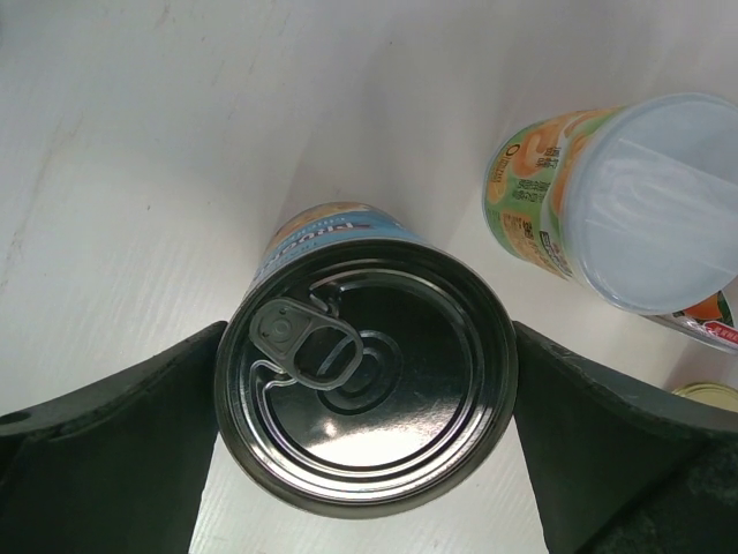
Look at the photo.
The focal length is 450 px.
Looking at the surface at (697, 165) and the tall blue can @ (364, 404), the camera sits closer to the tall blue can @ (364, 404).
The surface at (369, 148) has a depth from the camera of 21.4 cm.
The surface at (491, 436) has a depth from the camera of 12.6 cm.
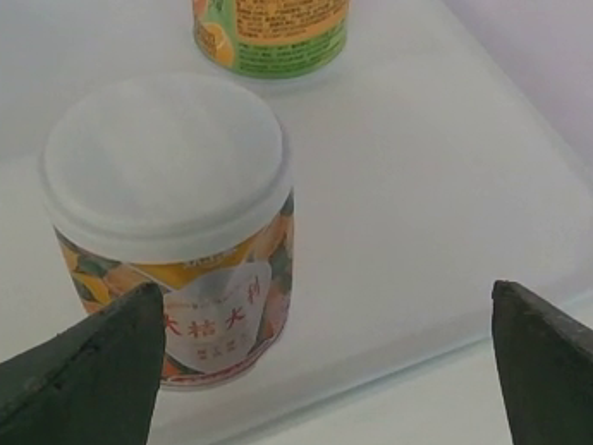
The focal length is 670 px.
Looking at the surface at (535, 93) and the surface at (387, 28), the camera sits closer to the surface at (387, 28).
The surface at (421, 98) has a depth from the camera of 30.1 cm.
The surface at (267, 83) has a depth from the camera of 30.6 cm.
